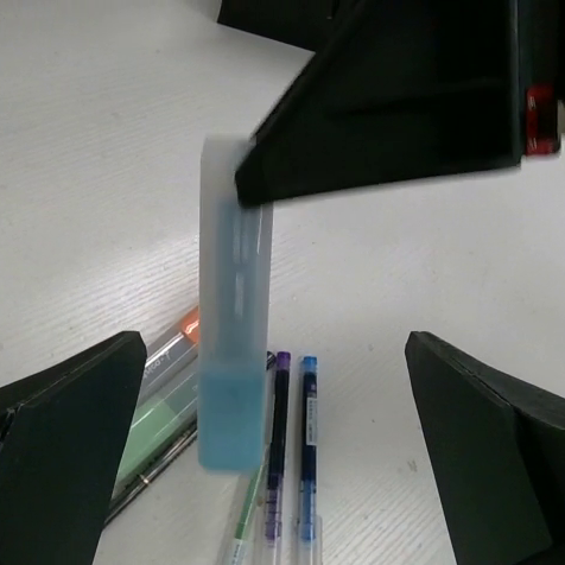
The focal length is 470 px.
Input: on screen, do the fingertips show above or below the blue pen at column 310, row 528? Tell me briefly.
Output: In the 2D image, the fingertips are above the blue pen at column 310, row 528.
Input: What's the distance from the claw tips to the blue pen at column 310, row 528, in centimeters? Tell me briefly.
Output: 17.3 centimeters, roughly.
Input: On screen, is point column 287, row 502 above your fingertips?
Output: No.
